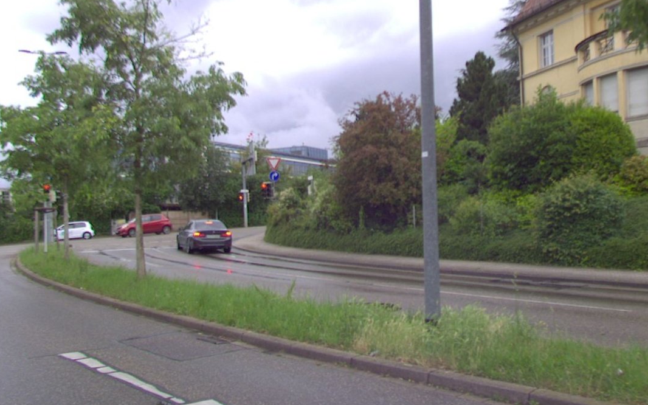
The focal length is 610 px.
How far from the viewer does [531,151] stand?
19.6 m

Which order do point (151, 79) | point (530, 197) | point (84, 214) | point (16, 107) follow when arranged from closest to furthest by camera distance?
point (151, 79), point (16, 107), point (530, 197), point (84, 214)

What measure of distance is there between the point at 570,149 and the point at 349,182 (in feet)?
27.5

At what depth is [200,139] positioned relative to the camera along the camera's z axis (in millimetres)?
11527

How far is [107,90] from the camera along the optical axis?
42.2 ft

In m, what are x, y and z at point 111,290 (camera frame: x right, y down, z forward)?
(-3.94, 1.61, 11.61)

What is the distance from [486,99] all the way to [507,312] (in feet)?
64.8

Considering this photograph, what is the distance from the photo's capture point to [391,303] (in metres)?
10.5

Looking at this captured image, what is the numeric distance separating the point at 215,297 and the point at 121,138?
5.46 meters

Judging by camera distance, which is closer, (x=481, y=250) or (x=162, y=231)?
(x=481, y=250)

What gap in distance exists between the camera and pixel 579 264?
15.5m

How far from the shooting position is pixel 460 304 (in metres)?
10.2

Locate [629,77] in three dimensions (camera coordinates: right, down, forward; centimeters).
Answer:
(1147, -456, 2205)

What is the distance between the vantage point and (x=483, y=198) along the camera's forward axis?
21.6m

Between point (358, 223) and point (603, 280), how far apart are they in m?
12.5

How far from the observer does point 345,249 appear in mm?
23739

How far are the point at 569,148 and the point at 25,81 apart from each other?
16063mm

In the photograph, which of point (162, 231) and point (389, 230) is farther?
point (162, 231)

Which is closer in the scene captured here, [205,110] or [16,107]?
[205,110]

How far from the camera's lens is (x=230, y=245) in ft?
85.2

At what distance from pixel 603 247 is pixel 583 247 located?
0.53 m

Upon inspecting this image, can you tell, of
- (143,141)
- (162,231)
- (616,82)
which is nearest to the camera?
(143,141)

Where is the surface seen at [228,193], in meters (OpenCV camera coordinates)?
(-8.92, -0.78, 58.03)
